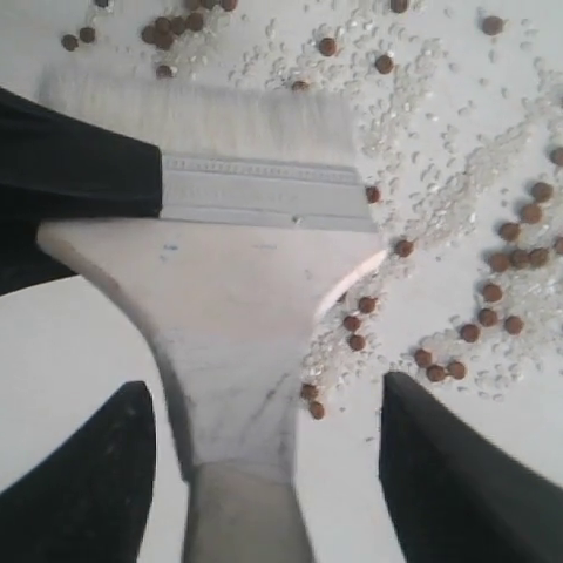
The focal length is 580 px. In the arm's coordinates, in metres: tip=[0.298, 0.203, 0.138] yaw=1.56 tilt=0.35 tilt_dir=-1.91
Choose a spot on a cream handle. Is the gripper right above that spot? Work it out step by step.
Cream handle: pixel (235, 305)
Where the gripper would land: (263, 421)
Offset right in the image ≈ -0.010 m
Offset up in the image ≈ 0.021 m
Image right, in the arm's axes = (cos(yaw), sin(yaw)) = (cos(1.56), sin(1.56)) = (0.011, 1.000)
Image up, in the arm's axes = (-sin(yaw), cos(yaw)) = (-1.000, 0.011)
Move = offset right × image right + offset up × image up = -0.010 × (0.011, 1.000) + 0.021 × (-1.000, 0.011) = (-0.021, -0.010) m
Target = tip + move = (0.298, 0.203) + (-0.021, -0.010) = (0.277, 0.193) m
Distance to move = √((-0.021)² + (-0.010)²) = 0.023 m
Lined up (within 0.02 m)? 0.023 ≥ 0.02, so no
